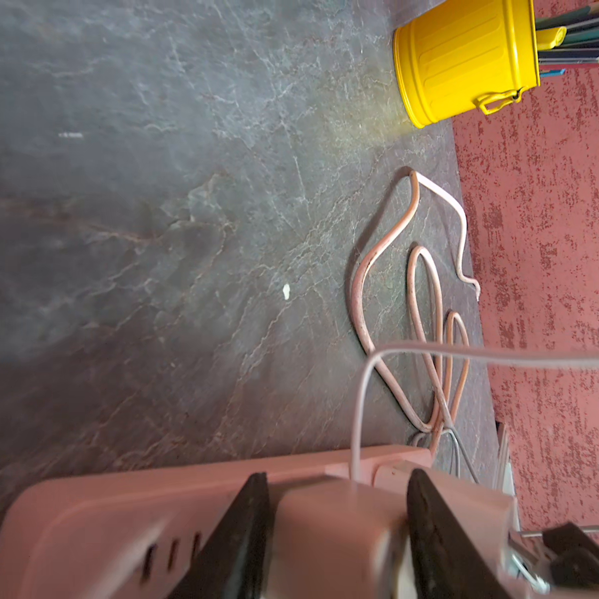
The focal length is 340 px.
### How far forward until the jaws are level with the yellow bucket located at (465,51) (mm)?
The yellow bucket located at (465,51) is 291 mm ahead.

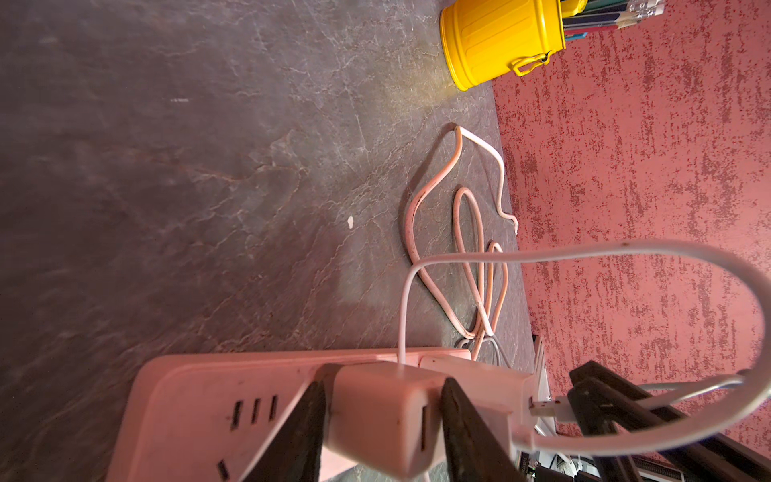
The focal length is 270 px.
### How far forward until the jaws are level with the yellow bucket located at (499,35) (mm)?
The yellow bucket located at (499,35) is 288 mm ahead.

